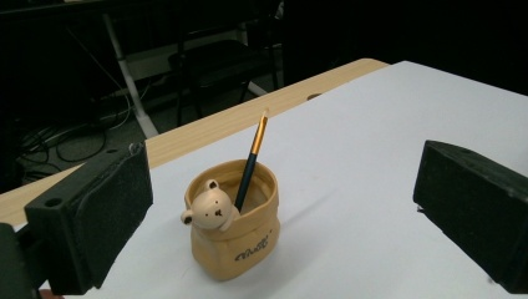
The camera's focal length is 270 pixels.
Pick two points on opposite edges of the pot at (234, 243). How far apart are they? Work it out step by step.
True span ≈ 9.7 cm
Opposite edges: (218, 164), (251, 267)
Span in pixels = √((251 - 218)² + (267 - 164)²) = 108 px
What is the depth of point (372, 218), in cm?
28.7
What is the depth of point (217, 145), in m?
0.395
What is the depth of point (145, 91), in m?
1.881
